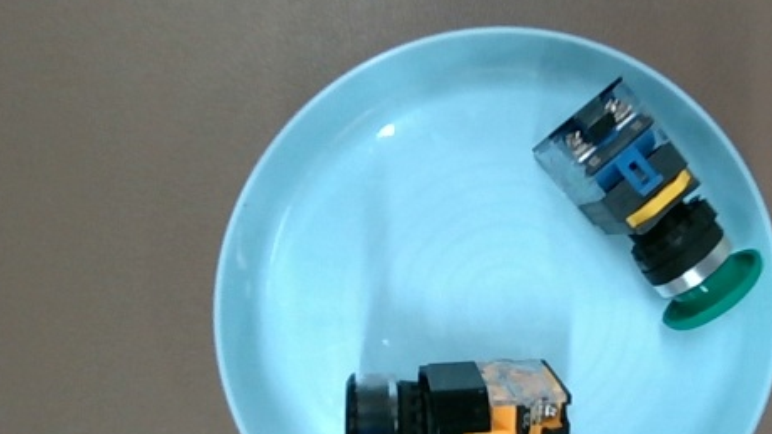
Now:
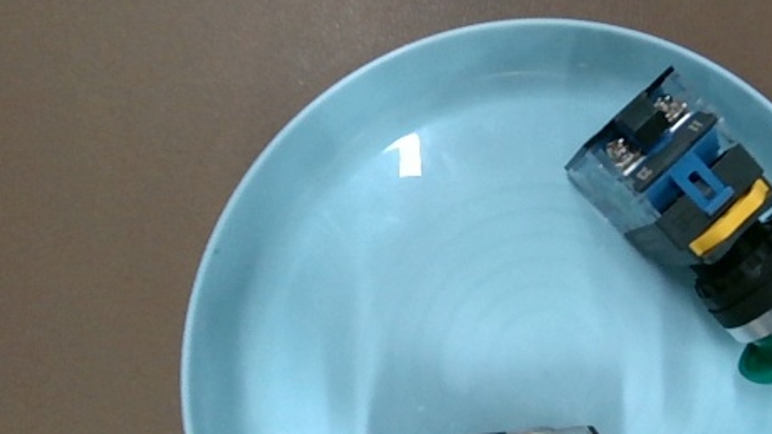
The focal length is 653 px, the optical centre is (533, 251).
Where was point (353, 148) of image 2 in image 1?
[358, 124]
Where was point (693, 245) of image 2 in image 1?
[629, 219]
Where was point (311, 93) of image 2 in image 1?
[322, 74]
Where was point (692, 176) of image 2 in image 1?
[631, 165]
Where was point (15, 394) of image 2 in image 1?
[67, 316]
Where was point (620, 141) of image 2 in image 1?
[577, 134]
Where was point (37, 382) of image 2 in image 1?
[85, 307]
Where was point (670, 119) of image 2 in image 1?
[617, 119]
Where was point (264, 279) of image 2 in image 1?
[280, 229]
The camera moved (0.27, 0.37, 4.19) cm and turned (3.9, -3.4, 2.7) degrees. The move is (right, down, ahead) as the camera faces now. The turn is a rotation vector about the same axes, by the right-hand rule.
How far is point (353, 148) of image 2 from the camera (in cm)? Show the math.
Match in image 1: (358, 124)
Lens distortion: small
Corrected for the turn = (358, 124) rotated by (-3.9, 3.4, -2.7) degrees = (396, 178)
Shift in x = 396 - 353 = 43 px
Pixels from centre = 396 - 533 = -137 px
Depth = (focal length * move right - pixels from centre * move ahead) / shift = (653 * 0.27 - (-137) * 4.19) / 43 = (176.31 - (-574.03)) / 43 = 750.34 / 43 = 17.4 cm
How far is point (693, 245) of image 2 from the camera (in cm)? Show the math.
Match in image 1: (629, 219)
Lens distortion: small
Corrected for the turn = (629, 219) rotated by (-3.9, 3.4, -2.7) degrees = (668, 258)
Shift in x = 668 - 693 = -25 px
Pixels from centre = 668 - 533 = 135 px
Depth = (focal length * move right - pixels from centre * move ahead) / shift = (653 * 0.27 - 135 * 4.19) / (-25) = (176.31 - 565.65) / (-25) = -389.34 / (-25) = 15.6 cm
